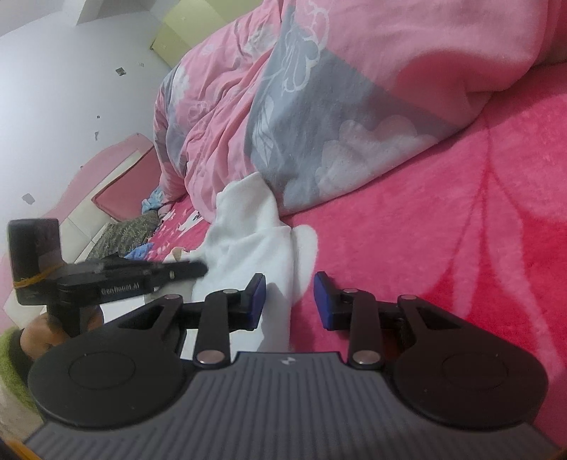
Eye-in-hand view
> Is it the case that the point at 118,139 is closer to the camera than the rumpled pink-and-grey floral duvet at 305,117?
no
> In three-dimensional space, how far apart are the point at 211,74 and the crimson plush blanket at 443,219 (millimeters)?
621 mm
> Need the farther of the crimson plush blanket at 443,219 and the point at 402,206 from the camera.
the point at 402,206
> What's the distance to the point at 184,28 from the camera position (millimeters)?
1553 mm
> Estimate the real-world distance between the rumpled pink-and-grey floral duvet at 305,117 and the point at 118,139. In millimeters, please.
1752 mm
